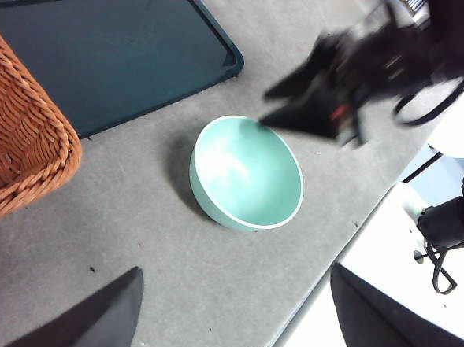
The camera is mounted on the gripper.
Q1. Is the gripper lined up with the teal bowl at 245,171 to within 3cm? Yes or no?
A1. no

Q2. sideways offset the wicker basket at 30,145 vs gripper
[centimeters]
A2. 15.8cm left

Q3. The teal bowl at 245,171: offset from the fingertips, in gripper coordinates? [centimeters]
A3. 0.7cm right / 5.2cm down / 28.3cm forward

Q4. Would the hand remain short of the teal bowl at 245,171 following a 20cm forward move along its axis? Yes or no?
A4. yes

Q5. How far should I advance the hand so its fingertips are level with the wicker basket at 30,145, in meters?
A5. 0.161m

